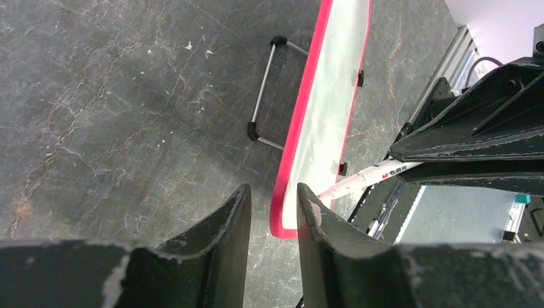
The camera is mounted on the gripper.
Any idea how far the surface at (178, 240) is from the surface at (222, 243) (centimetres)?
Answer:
1.4
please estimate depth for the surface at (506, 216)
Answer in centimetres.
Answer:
79.3
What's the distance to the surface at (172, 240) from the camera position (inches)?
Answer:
3.0
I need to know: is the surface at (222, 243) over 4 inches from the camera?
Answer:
No.
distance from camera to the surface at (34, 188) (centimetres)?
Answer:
25.0
